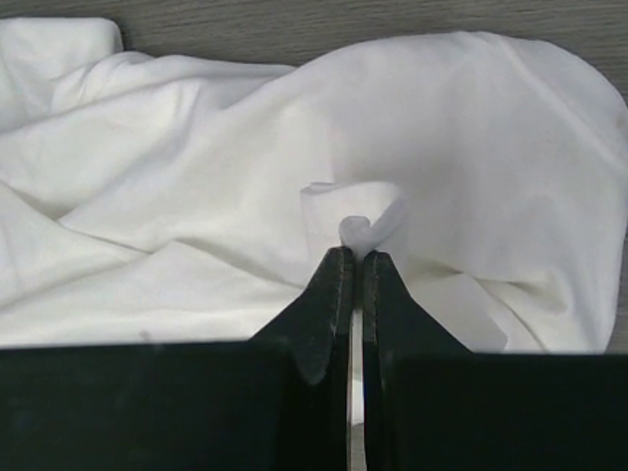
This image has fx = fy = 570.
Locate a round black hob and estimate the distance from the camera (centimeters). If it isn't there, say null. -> null
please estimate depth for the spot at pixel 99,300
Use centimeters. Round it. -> ~34 centimeters
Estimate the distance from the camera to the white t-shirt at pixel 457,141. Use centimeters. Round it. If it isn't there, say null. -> ~25 centimeters
